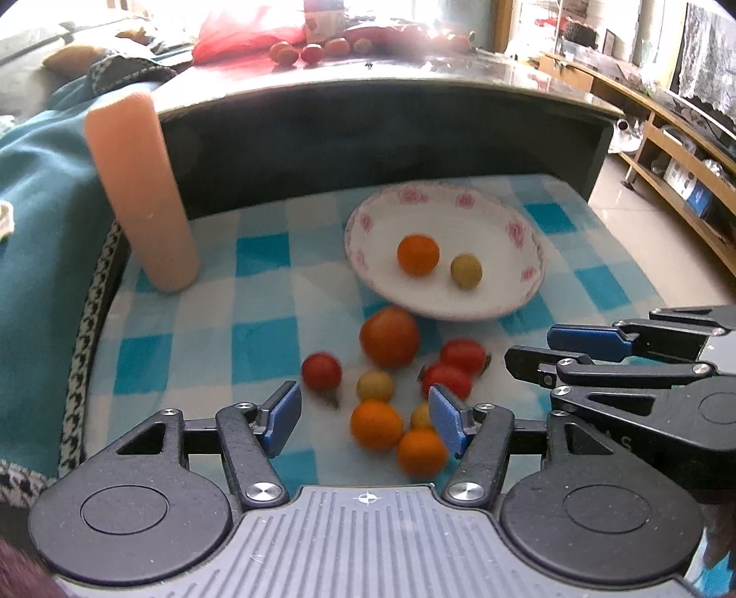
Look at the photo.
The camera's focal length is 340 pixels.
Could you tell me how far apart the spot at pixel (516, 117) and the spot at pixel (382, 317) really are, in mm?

Somewhere around 303 mm.

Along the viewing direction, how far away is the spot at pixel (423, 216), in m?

It's roughly 0.34 m from the lens.

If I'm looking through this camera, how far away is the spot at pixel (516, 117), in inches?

Looks like 13 in.

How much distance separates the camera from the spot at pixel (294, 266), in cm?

It's about 32 cm away.

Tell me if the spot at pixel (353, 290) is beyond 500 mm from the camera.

no

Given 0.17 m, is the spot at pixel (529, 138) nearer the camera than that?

no

